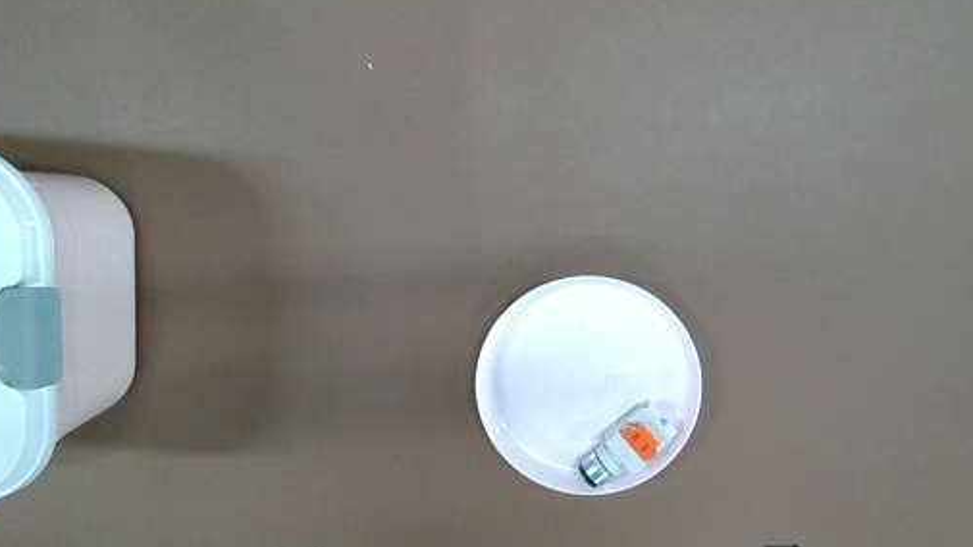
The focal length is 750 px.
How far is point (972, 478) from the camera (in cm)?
63.2
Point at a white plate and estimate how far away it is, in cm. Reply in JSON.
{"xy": [586, 347], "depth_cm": 61.7}
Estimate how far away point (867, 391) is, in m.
0.623
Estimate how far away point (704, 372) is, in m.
0.623
